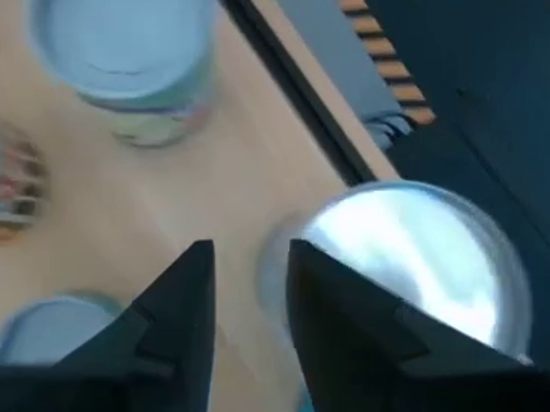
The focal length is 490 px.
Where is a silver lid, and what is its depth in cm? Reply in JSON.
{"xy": [402, 229], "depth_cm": 13.8}
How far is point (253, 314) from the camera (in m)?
0.230
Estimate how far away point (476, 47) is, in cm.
114.4
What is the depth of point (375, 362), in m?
0.063
